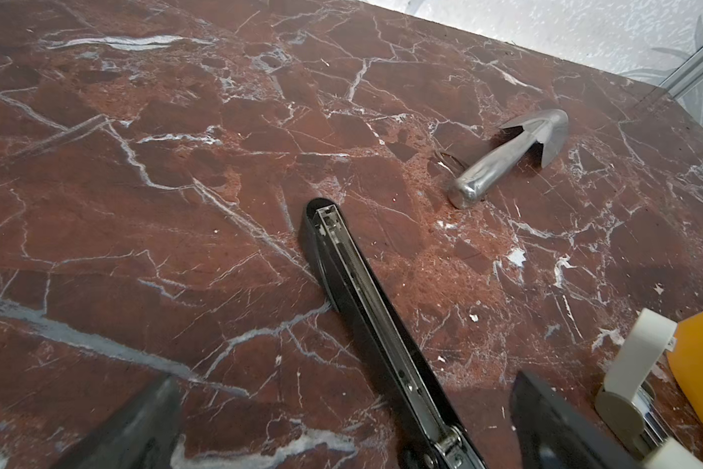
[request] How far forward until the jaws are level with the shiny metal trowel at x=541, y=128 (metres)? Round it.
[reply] Close to 0.29 m.
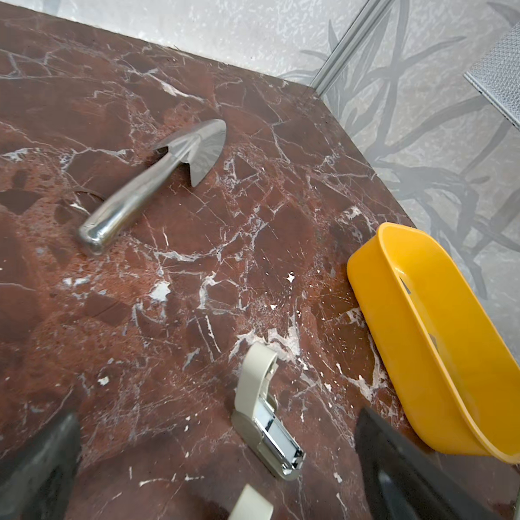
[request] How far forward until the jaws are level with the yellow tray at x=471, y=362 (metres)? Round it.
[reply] Close to 0.21 m.
